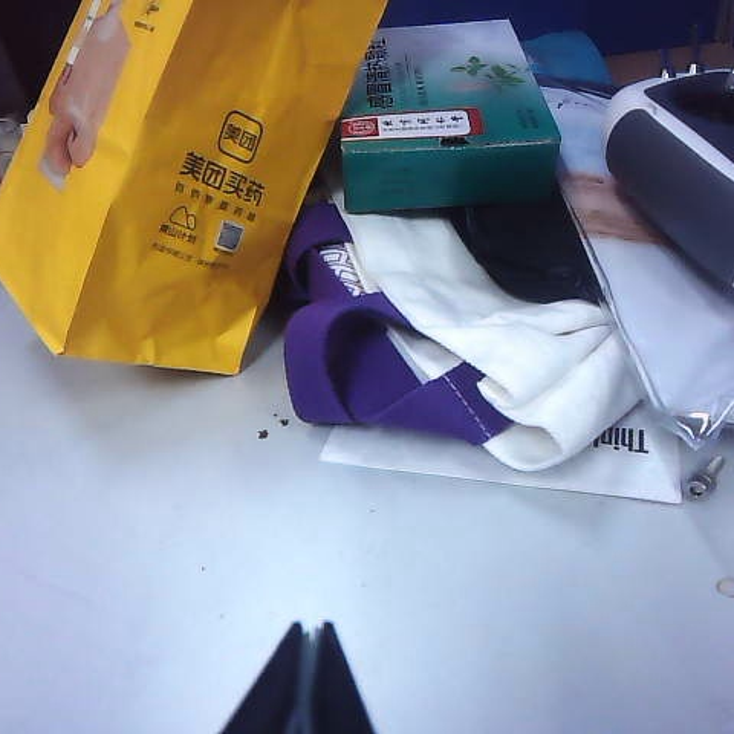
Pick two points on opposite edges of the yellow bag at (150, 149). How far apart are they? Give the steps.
Actual size ≈ 15.2 cm
Edges: (38, 104), (296, 207)
Size in the image = √((296 - 38)² + (207 - 104)²) = 278 px
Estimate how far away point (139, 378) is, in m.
0.380
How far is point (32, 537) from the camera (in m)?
0.295
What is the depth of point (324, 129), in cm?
34.7
